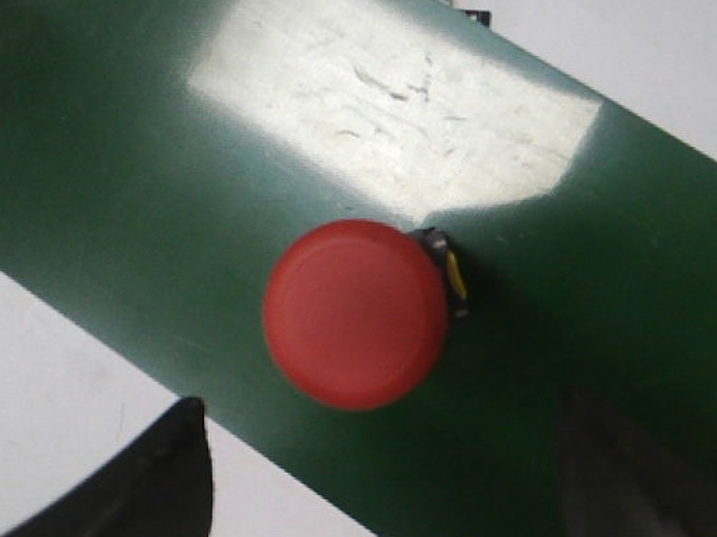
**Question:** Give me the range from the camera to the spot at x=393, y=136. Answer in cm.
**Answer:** Approximately 21.1 centimeters.

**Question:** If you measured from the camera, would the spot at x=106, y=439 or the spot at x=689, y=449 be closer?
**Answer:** The spot at x=689, y=449.

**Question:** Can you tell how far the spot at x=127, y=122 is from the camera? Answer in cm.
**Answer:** Approximately 22.7 centimeters.

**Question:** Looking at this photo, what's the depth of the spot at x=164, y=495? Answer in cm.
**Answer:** Approximately 9.3 centimeters.

